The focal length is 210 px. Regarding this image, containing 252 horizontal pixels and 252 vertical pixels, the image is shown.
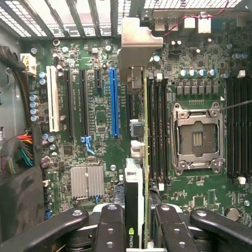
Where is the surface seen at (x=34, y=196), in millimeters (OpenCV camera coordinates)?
(-105, 81, 234)

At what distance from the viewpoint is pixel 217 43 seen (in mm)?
291

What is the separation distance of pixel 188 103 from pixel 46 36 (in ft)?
0.691

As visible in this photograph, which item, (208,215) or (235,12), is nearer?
(208,215)

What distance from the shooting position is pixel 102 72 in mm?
284

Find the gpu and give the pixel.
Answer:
(135, 183)

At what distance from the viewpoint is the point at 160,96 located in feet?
0.943

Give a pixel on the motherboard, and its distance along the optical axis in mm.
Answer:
(89, 121), 284 mm

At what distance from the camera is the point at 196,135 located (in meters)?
0.293

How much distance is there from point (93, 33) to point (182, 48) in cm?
12.3

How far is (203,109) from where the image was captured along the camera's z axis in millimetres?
290

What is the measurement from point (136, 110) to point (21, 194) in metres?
0.171

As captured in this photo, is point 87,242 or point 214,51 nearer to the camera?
point 87,242

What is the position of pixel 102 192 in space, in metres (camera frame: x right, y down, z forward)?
(-0.033, 0.093, 0.287)

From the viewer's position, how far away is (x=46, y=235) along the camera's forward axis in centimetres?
8.0

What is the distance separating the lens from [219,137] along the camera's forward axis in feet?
0.969

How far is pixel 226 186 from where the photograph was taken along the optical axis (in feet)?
0.986

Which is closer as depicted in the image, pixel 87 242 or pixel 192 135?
pixel 87 242

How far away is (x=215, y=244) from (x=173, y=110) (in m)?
0.209
